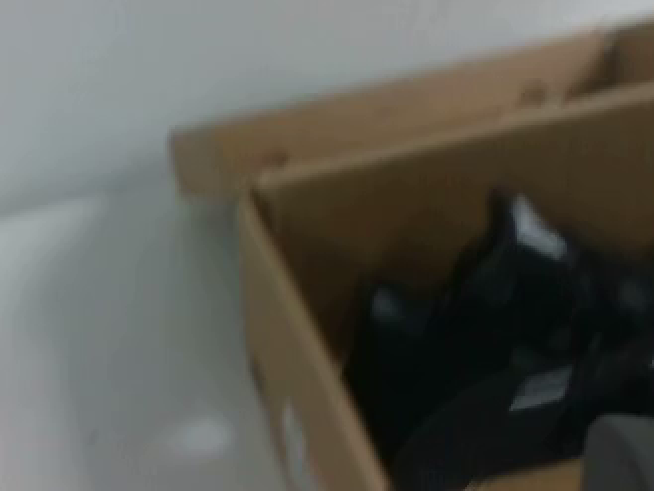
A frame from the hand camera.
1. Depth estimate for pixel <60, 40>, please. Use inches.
around 30.0 in
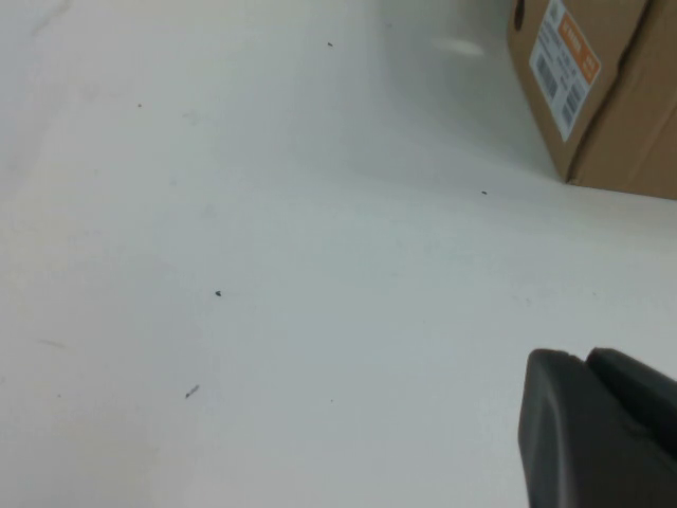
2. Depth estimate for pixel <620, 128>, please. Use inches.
around 13.8 in
